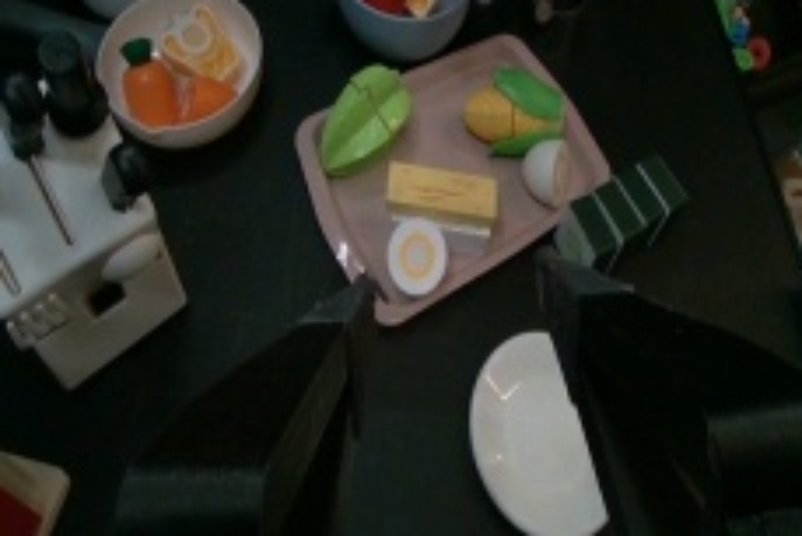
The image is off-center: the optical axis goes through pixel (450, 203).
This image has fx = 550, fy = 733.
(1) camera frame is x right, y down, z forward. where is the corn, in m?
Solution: (0.052, -0.057, 0.431)
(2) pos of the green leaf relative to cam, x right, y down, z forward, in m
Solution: (-0.062, -0.048, 0.407)
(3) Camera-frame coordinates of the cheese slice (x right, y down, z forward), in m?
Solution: (-0.007, -0.005, 0.379)
